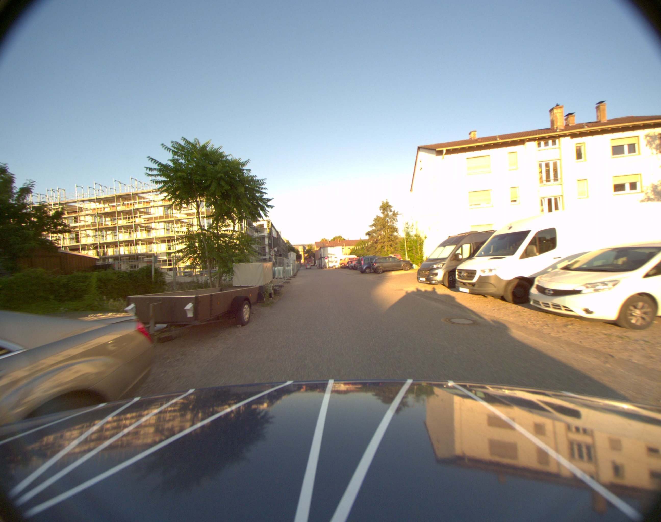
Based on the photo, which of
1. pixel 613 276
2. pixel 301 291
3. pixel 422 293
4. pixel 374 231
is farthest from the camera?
pixel 374 231

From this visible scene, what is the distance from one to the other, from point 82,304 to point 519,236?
12.2m

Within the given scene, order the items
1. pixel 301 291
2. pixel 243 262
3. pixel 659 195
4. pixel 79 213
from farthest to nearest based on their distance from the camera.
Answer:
pixel 79 213
pixel 659 195
pixel 301 291
pixel 243 262

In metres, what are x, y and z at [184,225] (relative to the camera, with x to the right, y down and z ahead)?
(-20.63, -5.29, 32.46)

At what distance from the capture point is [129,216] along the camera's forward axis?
3369 cm

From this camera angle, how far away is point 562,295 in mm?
4656

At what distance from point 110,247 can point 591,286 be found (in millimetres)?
48902

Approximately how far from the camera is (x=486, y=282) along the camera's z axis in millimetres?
6581

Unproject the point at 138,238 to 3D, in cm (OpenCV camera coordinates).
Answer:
(-2517, -320, 3027)

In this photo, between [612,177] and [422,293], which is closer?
[422,293]

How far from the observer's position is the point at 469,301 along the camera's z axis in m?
8.06

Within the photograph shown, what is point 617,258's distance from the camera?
4.93 m

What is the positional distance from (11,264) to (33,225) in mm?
1346

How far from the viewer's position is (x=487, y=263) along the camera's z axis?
7.11 m

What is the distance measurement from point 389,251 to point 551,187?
177ft

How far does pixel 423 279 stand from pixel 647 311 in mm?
7293

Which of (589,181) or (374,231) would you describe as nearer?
(589,181)

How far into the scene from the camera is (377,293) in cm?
1128

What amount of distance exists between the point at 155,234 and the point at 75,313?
113 ft

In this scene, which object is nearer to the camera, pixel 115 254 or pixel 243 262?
pixel 243 262

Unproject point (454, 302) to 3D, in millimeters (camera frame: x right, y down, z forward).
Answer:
(4340, 1378, 8217)

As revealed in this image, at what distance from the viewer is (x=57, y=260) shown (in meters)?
8.93

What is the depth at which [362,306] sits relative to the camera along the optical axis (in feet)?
27.3
